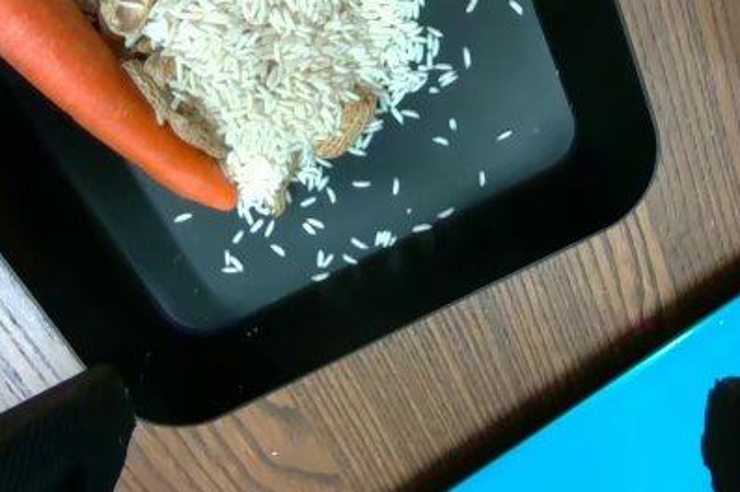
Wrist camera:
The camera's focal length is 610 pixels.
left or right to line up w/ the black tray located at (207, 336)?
Left, judging by the image.
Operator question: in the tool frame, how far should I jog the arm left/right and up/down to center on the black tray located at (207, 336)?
Move 7.7 cm left and 7.4 cm down.
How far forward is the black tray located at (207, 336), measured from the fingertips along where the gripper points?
Roughly 10.3 cm.
